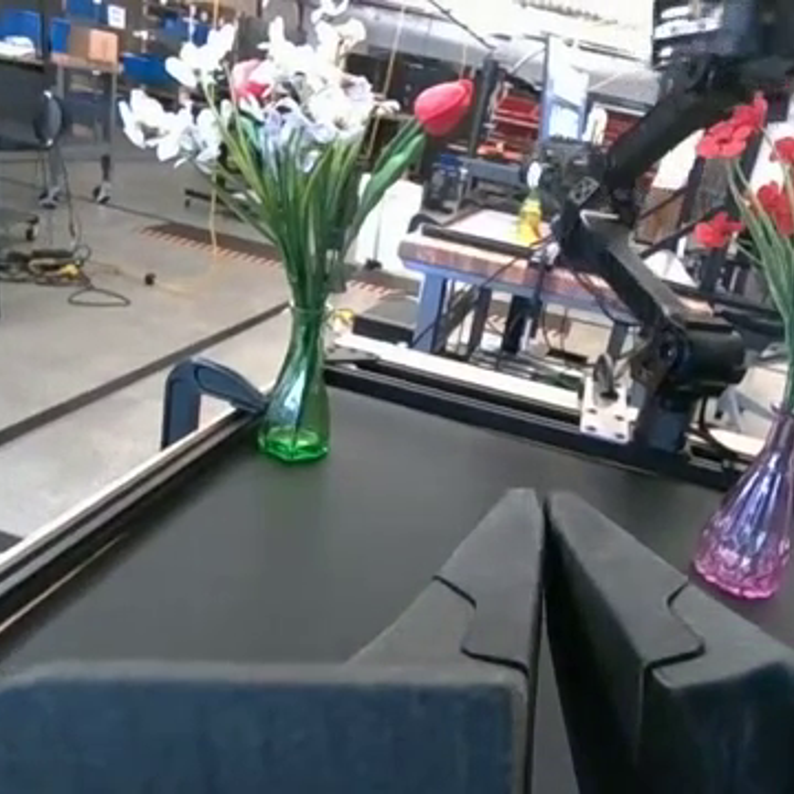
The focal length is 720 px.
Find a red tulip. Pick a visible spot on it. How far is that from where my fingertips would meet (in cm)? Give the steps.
Where the fingertips would meet: pixel (547, 528), depth ≈ 11.0 cm
Red tulip: pixel (444, 102), depth ≈ 53.5 cm
Forward = object depth - fingertip depth = 53.5 - 11.0 = 42.5 cm
Right of the fingertips ≈ -3.8 cm
Down from the fingertips ≈ -24.4 cm
Total distance = sqrt(forward^2 + right^2 + down^2) = sqrt(42.5^2 + (-3.8)^2 + (-24.4)^2) = 49.2 cm
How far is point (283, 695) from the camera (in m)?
0.04
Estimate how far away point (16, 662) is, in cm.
35.4
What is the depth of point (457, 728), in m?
0.04
